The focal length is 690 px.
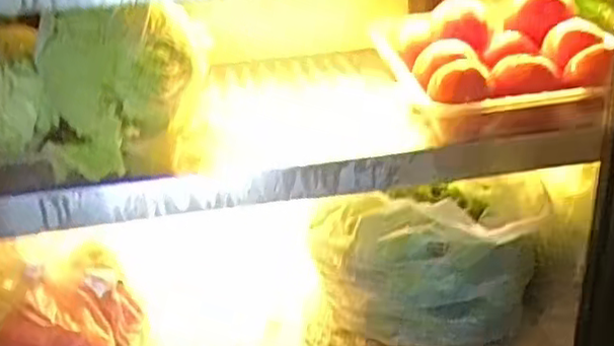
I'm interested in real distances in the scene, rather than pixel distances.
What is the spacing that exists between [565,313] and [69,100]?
1.574 ft

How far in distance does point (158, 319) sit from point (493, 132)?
0.510 m

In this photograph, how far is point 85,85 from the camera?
558 millimetres

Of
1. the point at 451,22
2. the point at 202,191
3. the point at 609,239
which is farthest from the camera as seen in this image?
the point at 451,22

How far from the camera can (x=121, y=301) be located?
2.254 ft

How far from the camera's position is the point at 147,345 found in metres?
0.681

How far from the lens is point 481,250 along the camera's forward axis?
634 millimetres

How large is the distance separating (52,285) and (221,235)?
216mm

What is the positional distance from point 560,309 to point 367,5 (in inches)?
15.04

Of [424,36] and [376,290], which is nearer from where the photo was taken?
[376,290]

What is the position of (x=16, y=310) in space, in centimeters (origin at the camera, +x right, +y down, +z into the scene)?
(-25.6, 12.2, 62.4)

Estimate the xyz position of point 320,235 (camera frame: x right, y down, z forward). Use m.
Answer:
(0.014, 0.066, 0.726)

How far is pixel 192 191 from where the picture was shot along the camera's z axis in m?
0.619

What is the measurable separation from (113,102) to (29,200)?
0.127m

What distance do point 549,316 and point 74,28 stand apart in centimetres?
48.9

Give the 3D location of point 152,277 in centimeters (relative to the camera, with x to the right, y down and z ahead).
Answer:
(-19.2, 13.0, 87.3)

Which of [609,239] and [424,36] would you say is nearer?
[609,239]

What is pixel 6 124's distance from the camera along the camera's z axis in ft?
2.018

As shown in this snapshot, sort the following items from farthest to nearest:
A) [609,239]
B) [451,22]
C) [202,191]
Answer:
[451,22]
[202,191]
[609,239]

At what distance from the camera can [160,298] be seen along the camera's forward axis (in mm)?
897

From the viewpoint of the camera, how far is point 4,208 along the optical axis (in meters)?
0.607

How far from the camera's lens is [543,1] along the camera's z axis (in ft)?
2.332

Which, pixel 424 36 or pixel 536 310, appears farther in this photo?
pixel 424 36
